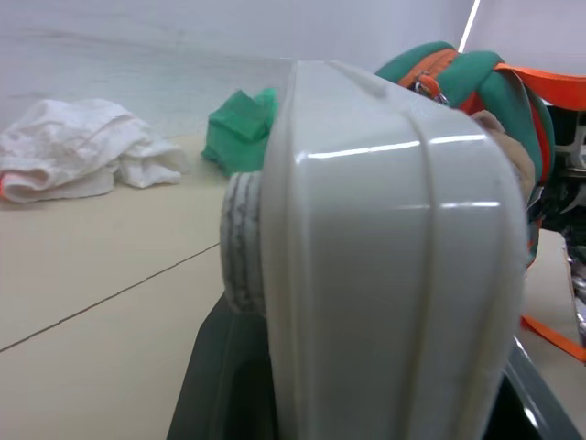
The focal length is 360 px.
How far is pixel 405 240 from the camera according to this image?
5.3 cm

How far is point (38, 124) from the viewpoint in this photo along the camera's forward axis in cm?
40.7

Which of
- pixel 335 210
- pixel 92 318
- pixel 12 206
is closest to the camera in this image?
pixel 335 210

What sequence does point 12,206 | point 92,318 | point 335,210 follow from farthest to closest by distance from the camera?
point 12,206 > point 92,318 > point 335,210

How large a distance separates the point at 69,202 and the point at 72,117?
0.105 m

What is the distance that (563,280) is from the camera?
1.600ft

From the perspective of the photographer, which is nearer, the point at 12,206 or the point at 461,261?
the point at 461,261

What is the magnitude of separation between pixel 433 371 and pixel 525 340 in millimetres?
380

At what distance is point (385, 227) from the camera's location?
5.3 centimetres

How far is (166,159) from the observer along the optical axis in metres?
0.510

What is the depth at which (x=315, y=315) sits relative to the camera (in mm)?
55

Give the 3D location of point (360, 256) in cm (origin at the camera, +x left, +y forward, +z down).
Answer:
(-1.0, 5.3, 0.5)

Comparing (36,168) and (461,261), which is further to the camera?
(36,168)

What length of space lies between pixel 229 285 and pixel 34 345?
25.8 cm

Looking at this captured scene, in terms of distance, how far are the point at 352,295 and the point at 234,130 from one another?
469mm

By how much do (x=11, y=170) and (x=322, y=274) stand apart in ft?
1.445

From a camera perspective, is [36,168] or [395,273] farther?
[36,168]

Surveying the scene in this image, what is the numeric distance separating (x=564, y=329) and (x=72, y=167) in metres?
0.574

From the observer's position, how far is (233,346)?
63mm

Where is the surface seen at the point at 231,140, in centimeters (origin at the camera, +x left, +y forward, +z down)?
(8.6, 50.3, -11.4)

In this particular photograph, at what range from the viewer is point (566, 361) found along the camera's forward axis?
346mm

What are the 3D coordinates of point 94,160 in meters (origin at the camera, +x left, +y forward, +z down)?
(0.228, 0.413, -0.071)

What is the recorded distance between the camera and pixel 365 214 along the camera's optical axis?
53mm
